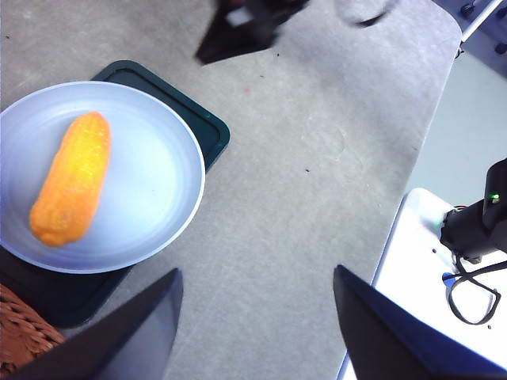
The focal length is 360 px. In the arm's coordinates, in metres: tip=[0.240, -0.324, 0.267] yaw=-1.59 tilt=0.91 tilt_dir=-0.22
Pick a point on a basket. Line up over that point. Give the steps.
Basket: at (20, 340)
Spot straight below the gripper: (195, 355)
Error right in the image: about -0.127 m
Error up in the image: about 0.001 m
Image right, in the arm's axes = (cos(yaw), sin(yaw)) = (cos(-1.59), sin(-1.59)) = (-0.019, -1.000)
Image up, in the arm's axes = (-sin(yaw), cos(yaw)) = (1.000, -0.019)
Move = error right * image right + error up * image up = -0.127 * (-0.019, -1.000) + 0.001 * (1.000, -0.019) = (0.003, 0.127) m
New position = tip + move = (0.240, -0.324) + (0.003, 0.127) = (0.243, -0.197) m
Distance to move = sqrt(0.003^2 + 0.127^2) = 0.127 m
Already lined up (within 0.02 m)? 0.127 >= 0.02, so no
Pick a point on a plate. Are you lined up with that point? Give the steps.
Plate: at (151, 183)
Spot straight below the gripper: (195, 355)
Error right in the image: about -0.061 m
Error up in the image: about 0.160 m
Image right, in the arm's axes = (cos(yaw), sin(yaw)) = (cos(-1.59), sin(-1.59)) = (-0.019, -1.000)
Image up, in the arm's axes = (-sin(yaw), cos(yaw)) = (1.000, -0.019)
Move = error right * image right + error up * image up = -0.061 * (-0.019, -1.000) + 0.160 * (1.000, -0.019) = (0.161, 0.058) m
New position = tip + move = (0.240, -0.324) + (0.161, 0.058) = (0.401, -0.266) m
Distance to move = sqrt(0.161^2 + 0.058^2) = 0.171 m
Lined up (within 0.02 m)? 0.171 >= 0.02, so no
